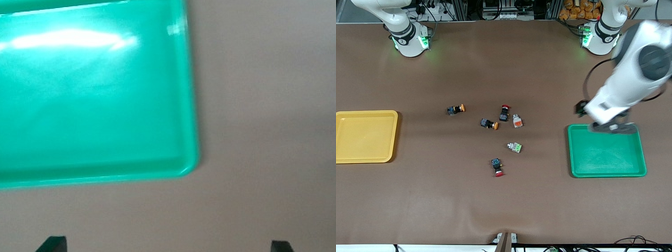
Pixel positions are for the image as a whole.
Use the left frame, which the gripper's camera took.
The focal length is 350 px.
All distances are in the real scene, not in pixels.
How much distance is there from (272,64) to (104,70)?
217 mm

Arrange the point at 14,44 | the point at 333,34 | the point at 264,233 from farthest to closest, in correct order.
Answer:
the point at 264,233
the point at 14,44
the point at 333,34

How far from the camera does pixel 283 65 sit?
0.44m

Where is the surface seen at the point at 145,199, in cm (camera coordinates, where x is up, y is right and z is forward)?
(-10.5, -3.1, 50.0)

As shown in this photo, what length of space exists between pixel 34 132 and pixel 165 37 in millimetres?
225

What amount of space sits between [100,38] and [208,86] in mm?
151

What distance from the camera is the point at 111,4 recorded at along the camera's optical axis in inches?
17.19

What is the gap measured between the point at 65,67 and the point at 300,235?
0.41 metres

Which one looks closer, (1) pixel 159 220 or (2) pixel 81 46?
(2) pixel 81 46

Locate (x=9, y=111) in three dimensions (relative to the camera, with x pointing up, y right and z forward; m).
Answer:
(0.020, -0.217, 0.488)

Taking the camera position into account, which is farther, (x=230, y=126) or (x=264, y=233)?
(x=264, y=233)

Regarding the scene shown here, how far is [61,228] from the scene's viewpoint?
1.725ft

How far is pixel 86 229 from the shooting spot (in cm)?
52.2

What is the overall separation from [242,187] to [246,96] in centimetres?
13.0

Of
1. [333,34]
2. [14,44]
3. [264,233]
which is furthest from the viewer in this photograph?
[264,233]

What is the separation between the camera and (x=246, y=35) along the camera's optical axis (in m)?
0.43

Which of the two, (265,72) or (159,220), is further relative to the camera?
(159,220)

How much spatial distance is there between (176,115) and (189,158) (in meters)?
0.06

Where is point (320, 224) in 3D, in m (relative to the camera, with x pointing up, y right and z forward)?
(-0.144, 0.222, 0.485)

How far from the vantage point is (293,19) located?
1.380 feet

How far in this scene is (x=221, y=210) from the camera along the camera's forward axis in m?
0.49

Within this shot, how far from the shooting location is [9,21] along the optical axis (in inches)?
17.96

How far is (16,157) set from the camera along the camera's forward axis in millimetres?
504
